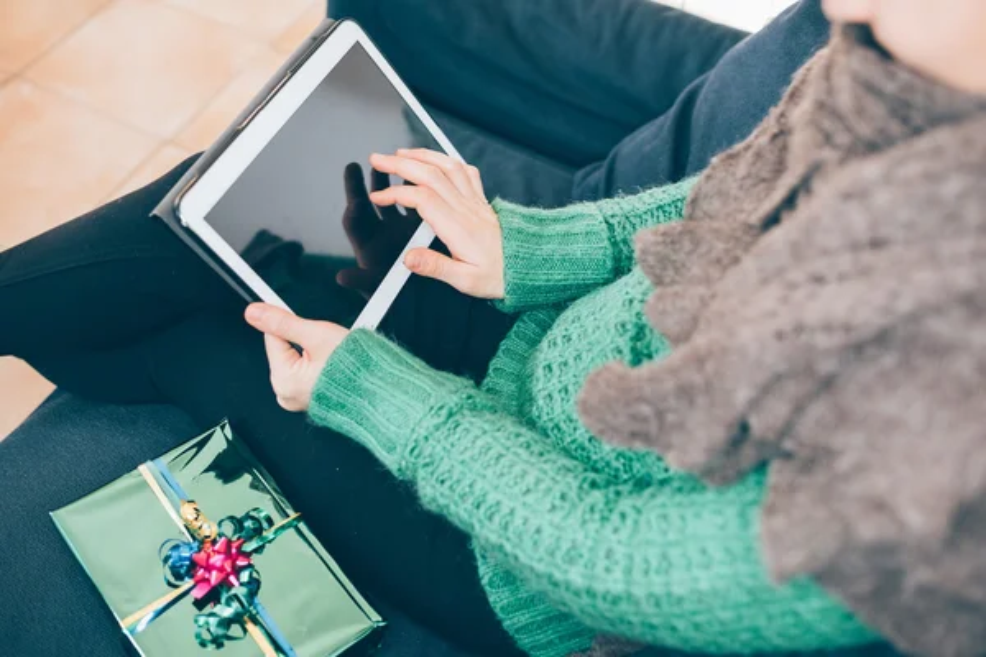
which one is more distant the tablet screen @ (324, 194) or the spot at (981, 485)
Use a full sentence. Comparing the spot at (981, 485) and the tablet screen @ (324, 194), the more distant object is the tablet screen @ (324, 194).
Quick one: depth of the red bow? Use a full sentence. From the look of it, the red bow is 66.7 cm from the camera.
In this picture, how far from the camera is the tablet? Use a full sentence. The range from the camera to the tablet is 69.6 cm.
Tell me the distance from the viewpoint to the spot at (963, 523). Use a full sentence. Seen from the camera, the spot at (963, 523) lies at a depth of 46.1 cm.
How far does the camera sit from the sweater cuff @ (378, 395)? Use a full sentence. Looking through the camera, the sweater cuff @ (378, 395) is about 64.2 cm away.
